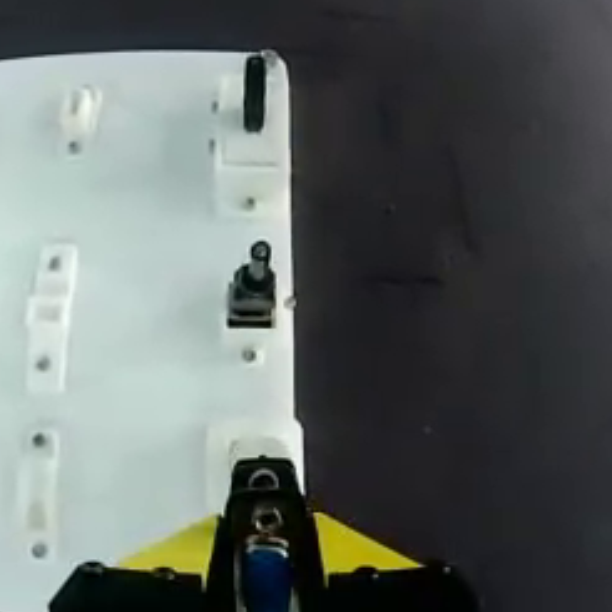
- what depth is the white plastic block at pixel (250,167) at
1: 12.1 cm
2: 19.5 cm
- 2
